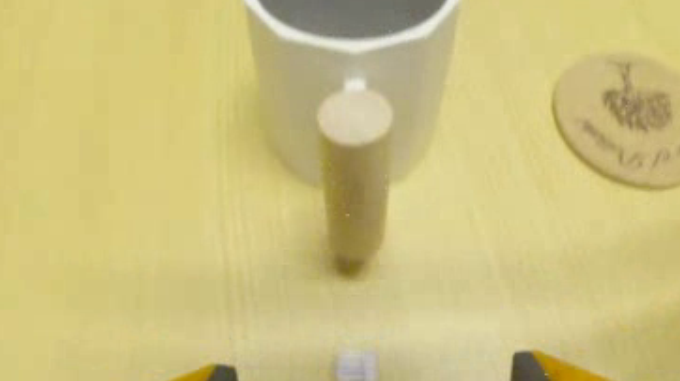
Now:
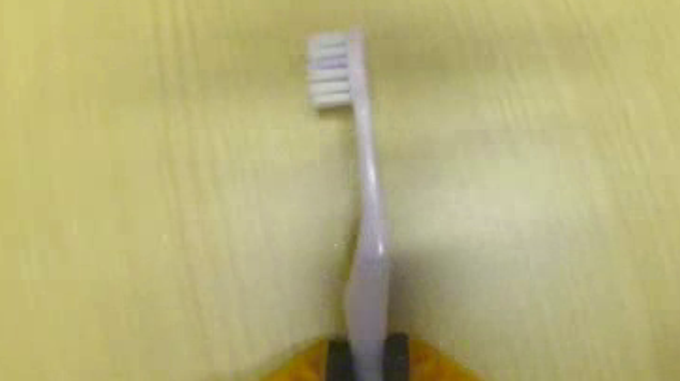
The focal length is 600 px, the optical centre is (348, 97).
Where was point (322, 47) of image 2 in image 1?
[348, 359]
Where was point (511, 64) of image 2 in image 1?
[492, 360]
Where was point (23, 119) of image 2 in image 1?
[119, 374]
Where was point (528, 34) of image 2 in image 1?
[507, 337]
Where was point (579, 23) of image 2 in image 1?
[547, 326]
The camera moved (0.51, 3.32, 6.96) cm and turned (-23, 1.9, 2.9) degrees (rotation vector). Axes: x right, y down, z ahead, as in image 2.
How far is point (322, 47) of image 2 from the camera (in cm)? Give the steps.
In image 1: (348, 359)
Lens distortion: too large to triangulate
Depth ≈ 16.5 cm
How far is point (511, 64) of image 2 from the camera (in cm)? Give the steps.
In image 1: (492, 360)
Lens distortion: too large to triangulate
Depth ≈ 16.9 cm
